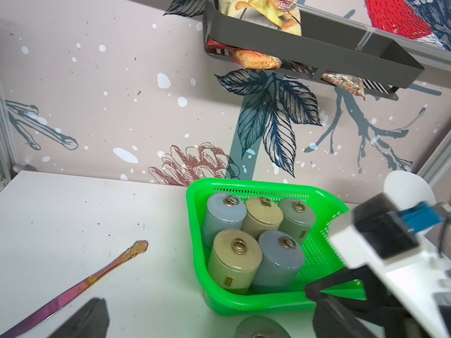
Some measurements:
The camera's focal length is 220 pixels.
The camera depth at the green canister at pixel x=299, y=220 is 455 millimetres.
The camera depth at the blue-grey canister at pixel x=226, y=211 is 419 millimetres.
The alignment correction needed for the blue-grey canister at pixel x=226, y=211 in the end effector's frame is 27 millimetres right and 152 millimetres down.
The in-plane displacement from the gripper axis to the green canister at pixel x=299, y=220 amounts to 178 millimetres right and 187 millimetres down.
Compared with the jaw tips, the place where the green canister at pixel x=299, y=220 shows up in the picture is higher.
